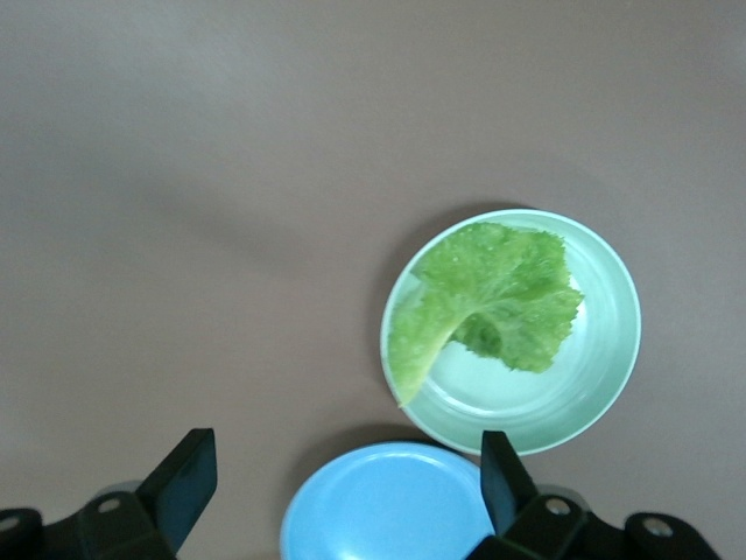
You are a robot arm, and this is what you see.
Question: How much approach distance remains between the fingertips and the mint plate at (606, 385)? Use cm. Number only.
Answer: 19.1

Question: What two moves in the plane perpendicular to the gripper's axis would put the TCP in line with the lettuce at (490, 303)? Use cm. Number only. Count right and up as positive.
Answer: 9.4, 3.3

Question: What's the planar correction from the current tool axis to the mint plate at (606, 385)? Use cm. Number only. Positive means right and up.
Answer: 19.3, -3.5

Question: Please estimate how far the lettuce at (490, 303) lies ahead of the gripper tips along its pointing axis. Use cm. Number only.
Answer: 17.5

